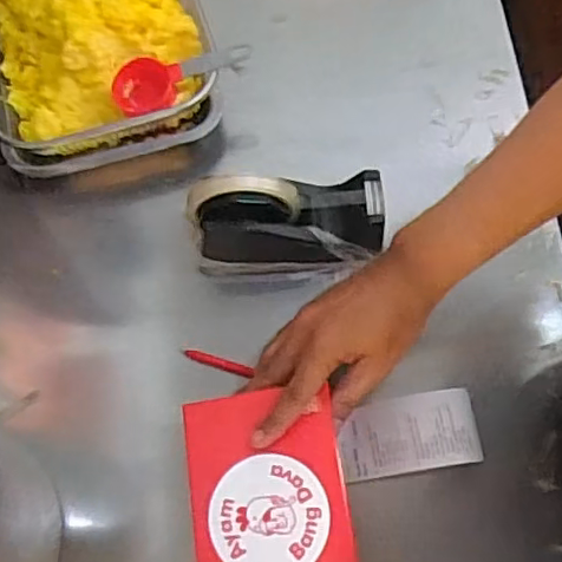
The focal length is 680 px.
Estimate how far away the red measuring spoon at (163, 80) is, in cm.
61.4
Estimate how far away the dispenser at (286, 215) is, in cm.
57.3
